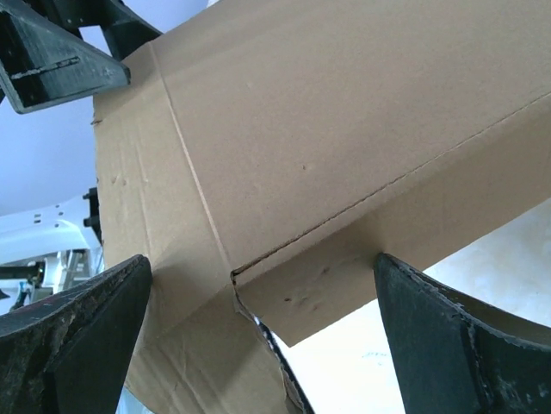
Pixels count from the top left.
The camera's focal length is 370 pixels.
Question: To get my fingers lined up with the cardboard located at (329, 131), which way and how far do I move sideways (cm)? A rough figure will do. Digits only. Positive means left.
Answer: -3

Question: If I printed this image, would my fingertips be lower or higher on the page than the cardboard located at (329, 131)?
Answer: lower

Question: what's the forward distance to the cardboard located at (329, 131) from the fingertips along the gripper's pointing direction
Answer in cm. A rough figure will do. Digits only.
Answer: 4

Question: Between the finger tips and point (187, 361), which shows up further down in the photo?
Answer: point (187, 361)

